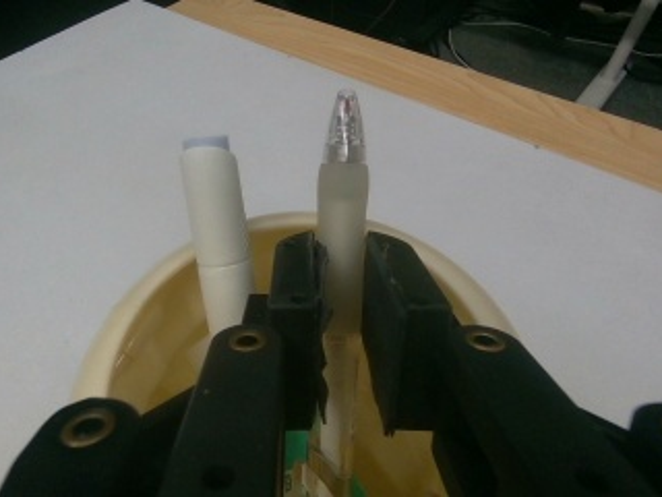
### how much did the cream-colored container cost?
i can't tell its price from the photo.

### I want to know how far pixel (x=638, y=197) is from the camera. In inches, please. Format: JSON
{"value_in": 10.5}

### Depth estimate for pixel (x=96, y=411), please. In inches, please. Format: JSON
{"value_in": 2.4}

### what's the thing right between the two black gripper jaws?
it looks like a pen with a clear tip and a whitish grip.

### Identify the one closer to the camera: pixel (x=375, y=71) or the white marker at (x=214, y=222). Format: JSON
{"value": "white marker at (x=214, y=222)"}

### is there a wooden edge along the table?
yes, there is

